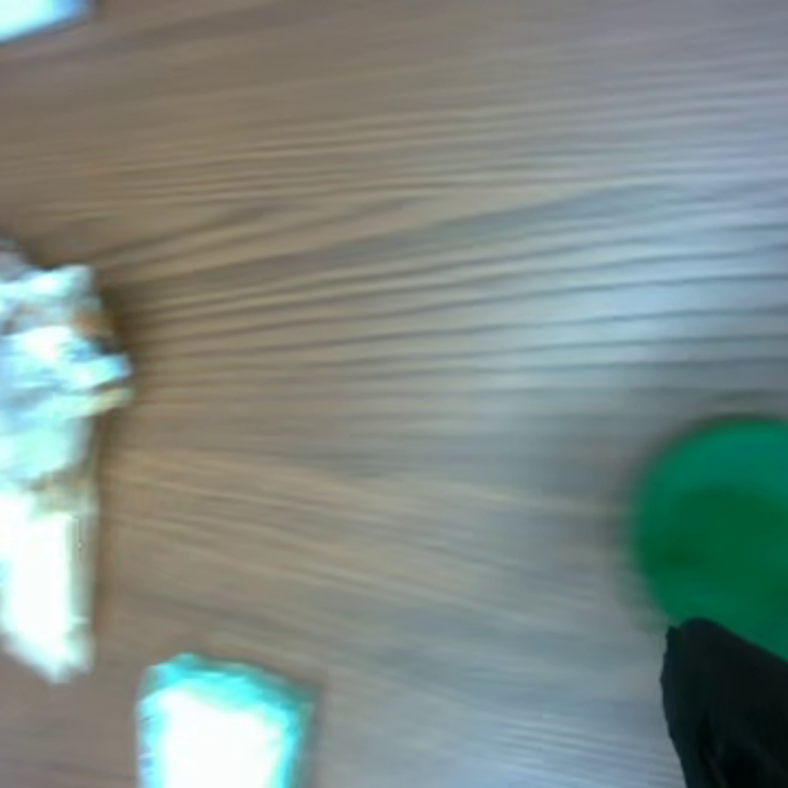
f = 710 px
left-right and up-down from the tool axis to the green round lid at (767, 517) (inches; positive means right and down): 6, 3
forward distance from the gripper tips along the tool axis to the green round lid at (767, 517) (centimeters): 13
